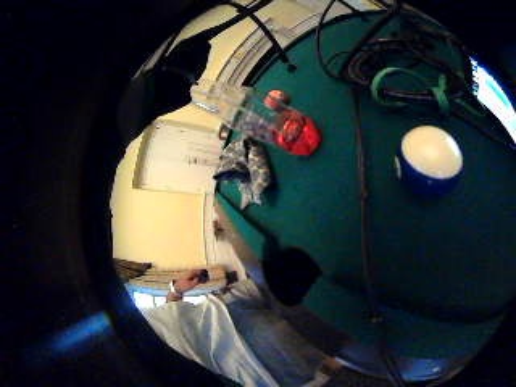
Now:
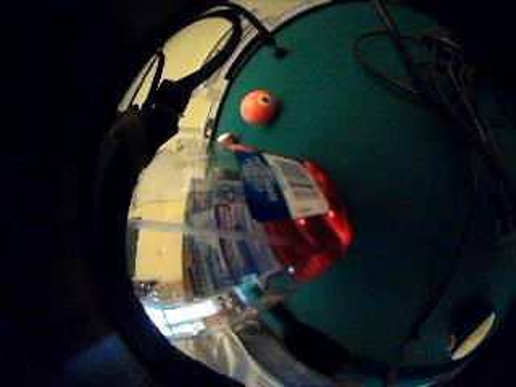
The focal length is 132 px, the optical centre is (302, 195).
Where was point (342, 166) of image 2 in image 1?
[313, 116]
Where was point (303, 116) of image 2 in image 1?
[299, 101]
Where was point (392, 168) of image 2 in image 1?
[333, 108]
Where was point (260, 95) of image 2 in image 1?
[276, 92]
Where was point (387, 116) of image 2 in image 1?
[332, 90]
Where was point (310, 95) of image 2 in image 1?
[303, 91]
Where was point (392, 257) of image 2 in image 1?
[338, 145]
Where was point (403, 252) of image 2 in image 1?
[343, 139]
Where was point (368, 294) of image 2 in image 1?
[330, 177]
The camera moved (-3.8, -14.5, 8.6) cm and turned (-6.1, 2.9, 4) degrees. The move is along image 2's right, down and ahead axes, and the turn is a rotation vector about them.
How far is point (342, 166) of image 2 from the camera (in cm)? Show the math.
In image 1: (313, 116)
Lens distortion: too large to triangulate
Depth ≈ 11.6 cm
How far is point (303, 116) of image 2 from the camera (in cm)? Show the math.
In image 1: (299, 101)
Lens distortion: too large to triangulate
Depth ≈ 14.8 cm
